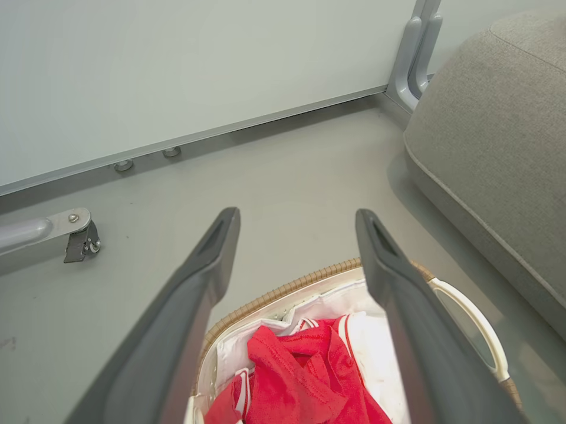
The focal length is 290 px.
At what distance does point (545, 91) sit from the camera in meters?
0.31

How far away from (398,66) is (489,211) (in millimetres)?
448

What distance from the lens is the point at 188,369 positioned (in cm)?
6.6

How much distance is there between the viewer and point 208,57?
0.48 metres

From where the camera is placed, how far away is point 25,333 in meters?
0.43

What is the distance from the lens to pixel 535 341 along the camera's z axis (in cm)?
43.8

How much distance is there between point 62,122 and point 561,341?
2.903ft

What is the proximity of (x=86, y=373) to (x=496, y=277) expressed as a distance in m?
0.68

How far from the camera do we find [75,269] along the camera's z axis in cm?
49.5

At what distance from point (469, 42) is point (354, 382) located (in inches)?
18.92

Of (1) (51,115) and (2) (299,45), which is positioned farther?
(2) (299,45)

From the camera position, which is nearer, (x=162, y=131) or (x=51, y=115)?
(x=51, y=115)

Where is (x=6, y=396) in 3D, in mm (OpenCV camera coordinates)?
(-380, 256, 384)

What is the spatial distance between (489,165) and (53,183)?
79.9cm

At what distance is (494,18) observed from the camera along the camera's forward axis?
701mm

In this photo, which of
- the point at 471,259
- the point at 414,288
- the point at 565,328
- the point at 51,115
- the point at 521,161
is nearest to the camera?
the point at 414,288

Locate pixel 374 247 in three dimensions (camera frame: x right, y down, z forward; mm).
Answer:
(28, 10, 85)

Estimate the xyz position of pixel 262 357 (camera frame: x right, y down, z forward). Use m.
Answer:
(-0.021, 0.154, 0.306)

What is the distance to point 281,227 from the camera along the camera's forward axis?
55.2cm

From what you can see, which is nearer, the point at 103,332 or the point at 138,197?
the point at 103,332

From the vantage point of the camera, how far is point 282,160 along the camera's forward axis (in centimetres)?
65.8

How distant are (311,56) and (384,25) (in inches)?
7.01

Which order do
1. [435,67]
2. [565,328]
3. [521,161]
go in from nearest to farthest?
[521,161]
[565,328]
[435,67]
